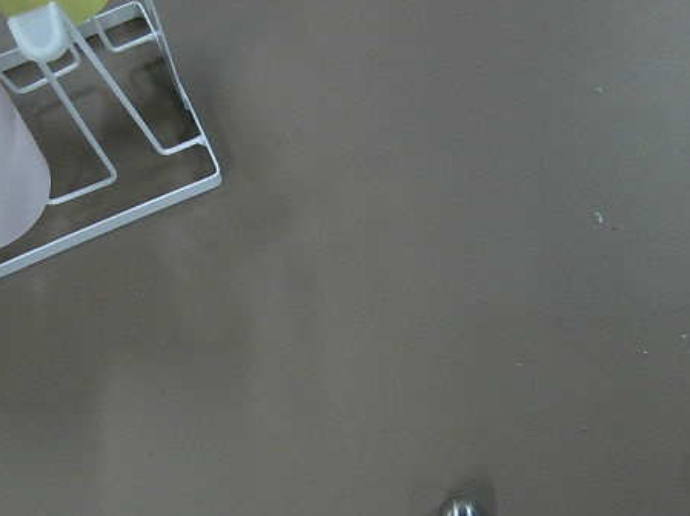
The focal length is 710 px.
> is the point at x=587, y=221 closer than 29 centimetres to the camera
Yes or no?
no
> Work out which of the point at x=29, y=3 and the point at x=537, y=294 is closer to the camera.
the point at x=29, y=3
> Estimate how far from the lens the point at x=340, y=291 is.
42.1 centimetres
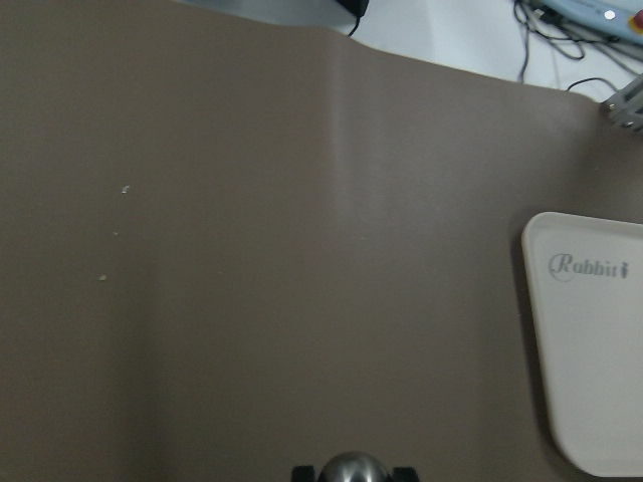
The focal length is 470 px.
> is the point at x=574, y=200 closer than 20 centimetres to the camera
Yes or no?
no
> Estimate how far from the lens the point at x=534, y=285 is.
39.0 centimetres
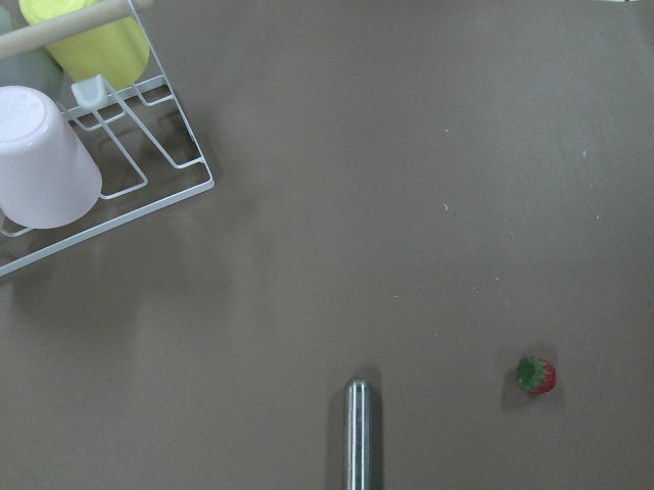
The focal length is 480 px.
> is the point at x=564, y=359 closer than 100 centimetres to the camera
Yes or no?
yes
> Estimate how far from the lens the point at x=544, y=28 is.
55.0 centimetres
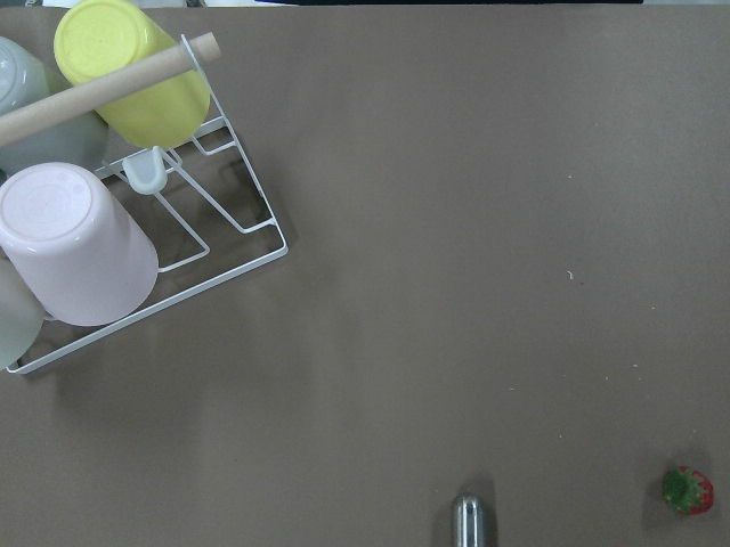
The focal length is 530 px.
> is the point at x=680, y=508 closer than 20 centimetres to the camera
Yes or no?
no
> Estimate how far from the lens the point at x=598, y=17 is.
49.8 centimetres
